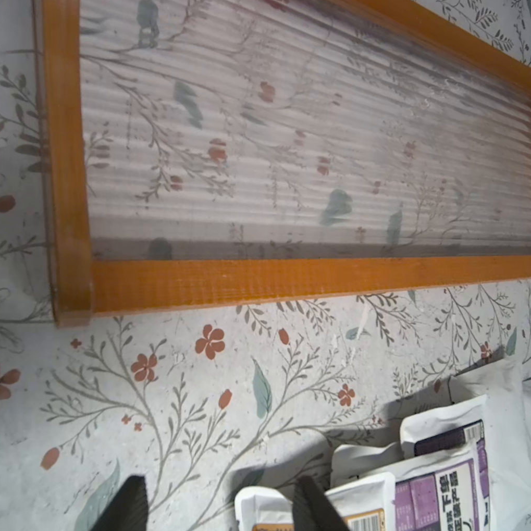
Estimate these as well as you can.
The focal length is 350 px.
(1) Imagine arms parked at each side of the frame. Which arm, right or left, would need to stretch more to reach the barcode near (366, 527)?
Solution: left
(2) Which sideways error, right or left from the camera's view, does the barcode near (366, 527) have when the gripper is the reference?
Solution: right
